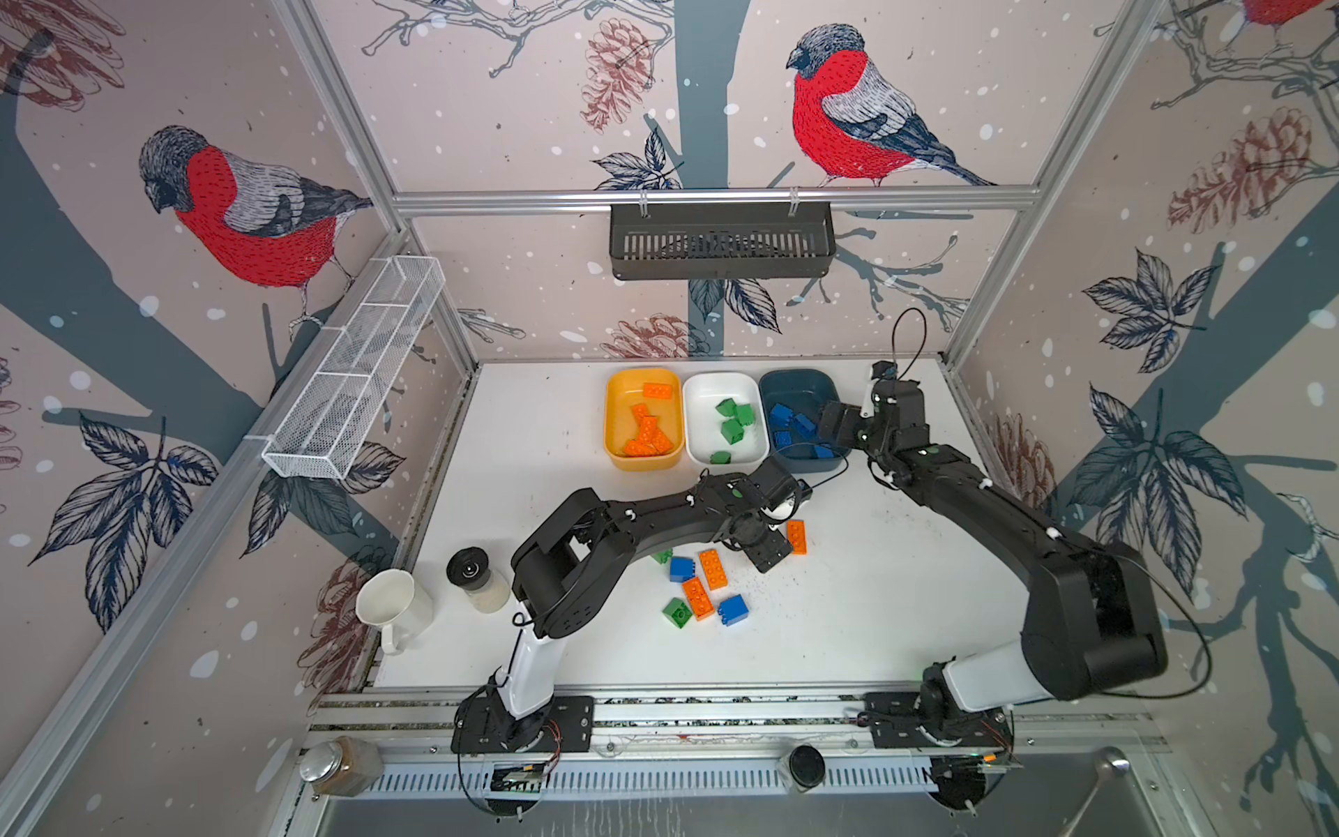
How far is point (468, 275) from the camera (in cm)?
109.1
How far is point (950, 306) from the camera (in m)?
1.172
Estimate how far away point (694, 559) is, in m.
0.907
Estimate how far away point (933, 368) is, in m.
1.218
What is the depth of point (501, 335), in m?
1.224
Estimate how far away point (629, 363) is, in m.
1.253
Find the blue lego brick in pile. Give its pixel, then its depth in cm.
(678, 565), 89.5 cm
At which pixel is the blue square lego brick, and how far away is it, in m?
(779, 413), 1.093 m
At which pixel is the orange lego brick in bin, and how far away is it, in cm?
(651, 390), 115.5 cm
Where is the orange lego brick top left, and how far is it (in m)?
(641, 446), 1.063 m
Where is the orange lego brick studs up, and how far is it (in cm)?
(713, 566), 88.5 cm
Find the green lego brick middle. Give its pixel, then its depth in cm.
(745, 413), 109.6 cm
